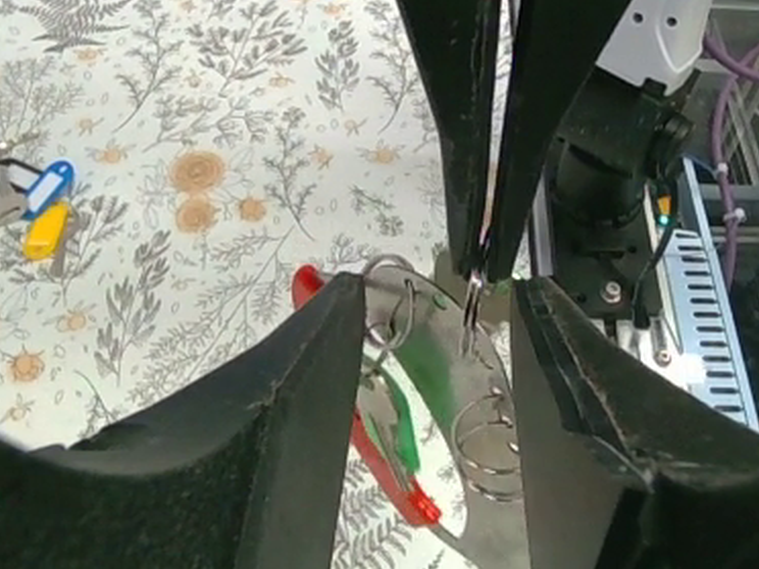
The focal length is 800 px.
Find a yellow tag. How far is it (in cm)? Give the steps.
Location: (45, 231)
Edge pixels: (36, 259), (55, 203)
Apparent size = sqrt((55 - 36)**2 + (259 - 203)**2) = 59 px
True size ~ 4.2 cm
Distance from the camera = focal length * true size / apparent size = 800 * 4.2 / 59 = 56.9 cm
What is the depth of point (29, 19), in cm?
67.8
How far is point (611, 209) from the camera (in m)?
0.552
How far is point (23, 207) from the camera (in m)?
0.553
